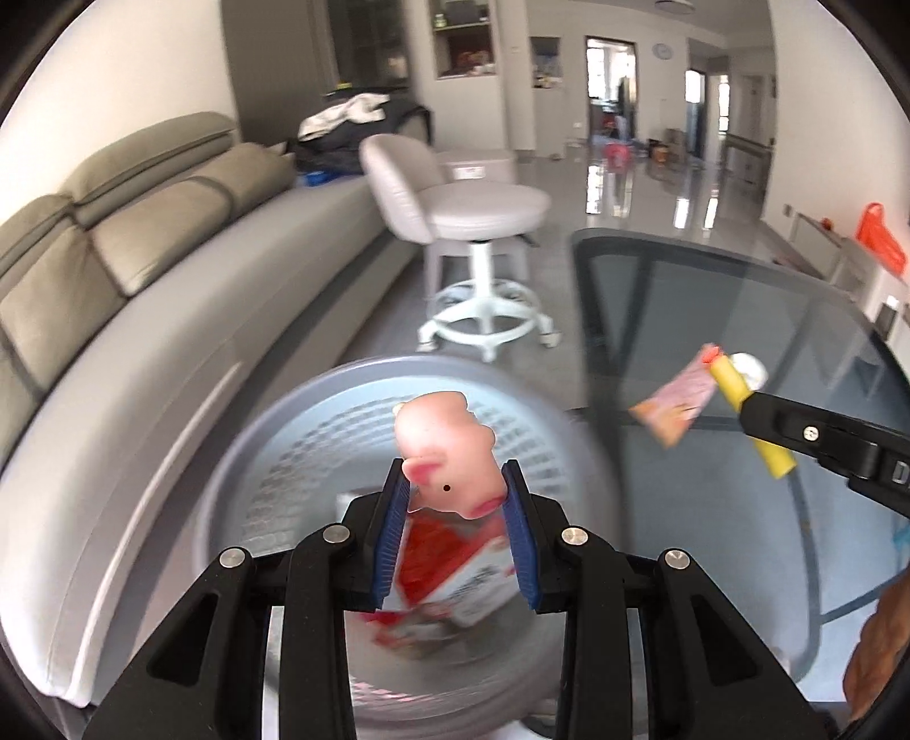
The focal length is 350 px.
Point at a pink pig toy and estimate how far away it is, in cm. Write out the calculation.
Location: (443, 445)
Edge pixels: (403, 467), (492, 447)
Span in the image = √((492 - 403)² + (467 - 447)²) = 91 px
Actual span ≈ 2.8 cm
Distance from the camera = focal length · actual span / span in the image = 350 · 2.8 / 91 = 10.8 cm
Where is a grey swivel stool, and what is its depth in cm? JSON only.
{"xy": [412, 196], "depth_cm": 55.7}
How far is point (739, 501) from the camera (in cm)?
17.3
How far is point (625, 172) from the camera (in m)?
2.938
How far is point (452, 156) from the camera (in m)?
0.941
